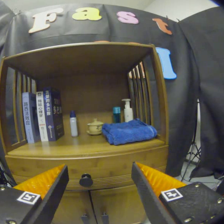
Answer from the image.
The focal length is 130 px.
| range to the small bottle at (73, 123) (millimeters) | 569 |
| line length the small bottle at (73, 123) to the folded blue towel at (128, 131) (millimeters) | 284 |
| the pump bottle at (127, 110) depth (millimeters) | 631 |
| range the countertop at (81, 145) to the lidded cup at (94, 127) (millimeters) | 164 |
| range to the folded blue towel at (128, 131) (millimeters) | 408 |
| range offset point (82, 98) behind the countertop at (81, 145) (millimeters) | 260 |
